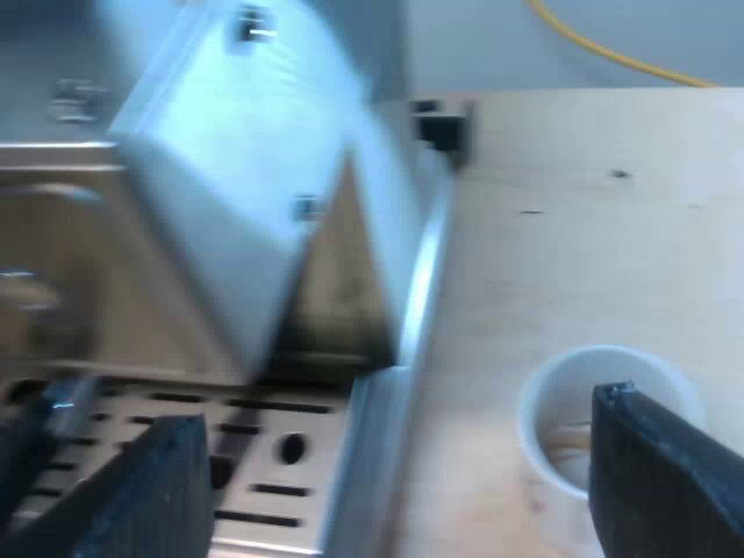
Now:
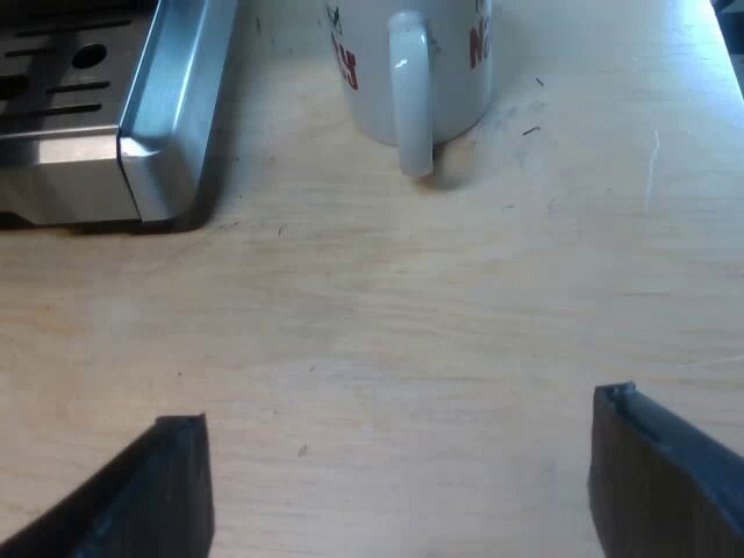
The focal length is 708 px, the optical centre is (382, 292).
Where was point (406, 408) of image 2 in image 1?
out of view
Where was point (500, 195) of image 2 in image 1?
out of view
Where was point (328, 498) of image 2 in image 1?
out of view
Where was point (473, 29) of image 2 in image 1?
hidden
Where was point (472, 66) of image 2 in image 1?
hidden
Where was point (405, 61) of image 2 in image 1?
out of view
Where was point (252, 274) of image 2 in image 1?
out of view
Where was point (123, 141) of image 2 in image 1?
out of view
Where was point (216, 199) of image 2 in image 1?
out of view
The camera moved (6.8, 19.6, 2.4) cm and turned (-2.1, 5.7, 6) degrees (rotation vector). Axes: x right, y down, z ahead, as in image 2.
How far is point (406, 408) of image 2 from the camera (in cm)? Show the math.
Match in image 1: out of view, so can't triangulate
Estimated depth ≈ 29.6 cm
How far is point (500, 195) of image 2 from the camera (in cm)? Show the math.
Match in image 1: out of view, so can't triangulate
Estimated depth ≈ 35.1 cm
